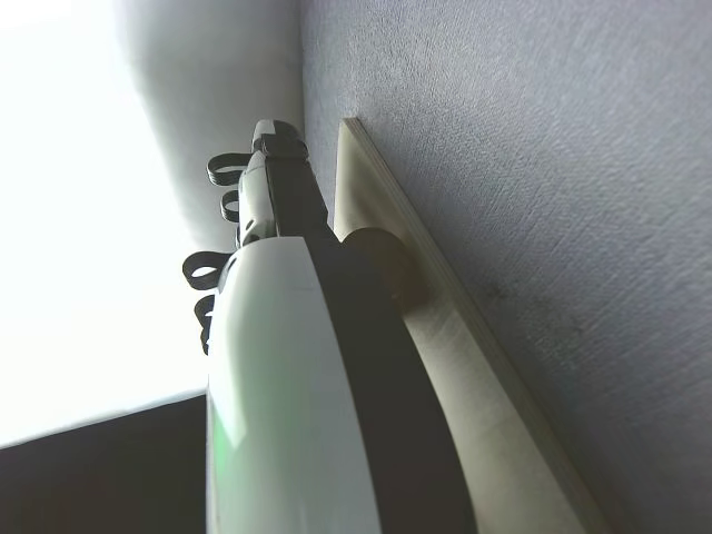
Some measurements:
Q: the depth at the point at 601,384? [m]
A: 0.074 metres
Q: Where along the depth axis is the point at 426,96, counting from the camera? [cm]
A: 10.5 centimetres
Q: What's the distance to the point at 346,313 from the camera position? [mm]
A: 68 millimetres
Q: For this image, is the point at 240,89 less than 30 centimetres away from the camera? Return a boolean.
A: True
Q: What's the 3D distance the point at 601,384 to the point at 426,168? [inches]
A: 3.1 inches
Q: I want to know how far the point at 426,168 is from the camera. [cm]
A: 11.5 centimetres
